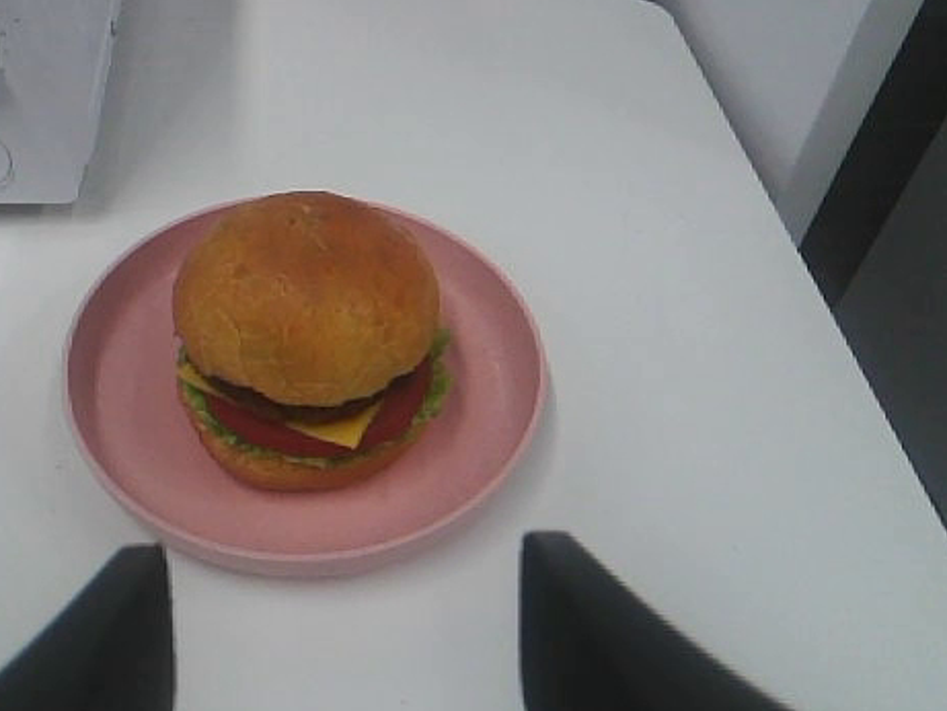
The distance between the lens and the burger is 14.4 inches.
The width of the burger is 4.0 inches.
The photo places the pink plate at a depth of 16.9 inches.
